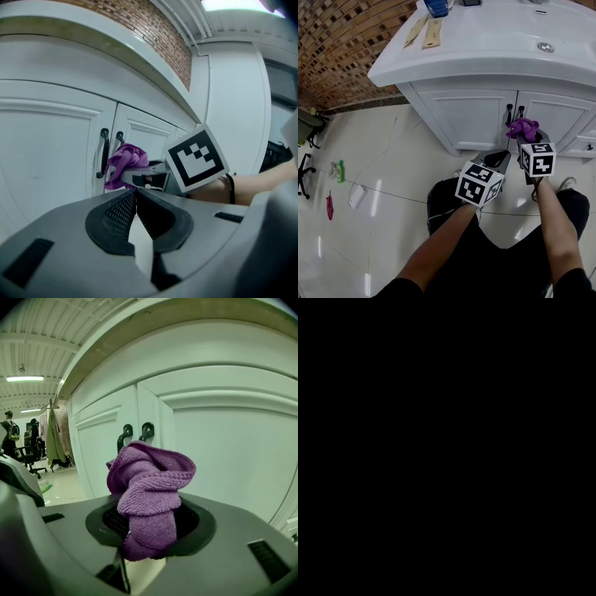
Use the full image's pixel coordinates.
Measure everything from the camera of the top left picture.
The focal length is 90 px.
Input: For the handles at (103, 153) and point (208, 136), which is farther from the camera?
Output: The handles at (103, 153)
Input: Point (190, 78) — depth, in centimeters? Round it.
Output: ~136 centimeters
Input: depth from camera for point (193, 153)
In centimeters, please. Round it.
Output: ~10 centimeters
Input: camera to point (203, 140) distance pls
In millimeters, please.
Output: ~95 millimeters
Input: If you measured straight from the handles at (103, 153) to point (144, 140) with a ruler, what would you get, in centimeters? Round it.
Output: ~14 centimeters
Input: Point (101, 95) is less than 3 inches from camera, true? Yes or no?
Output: No
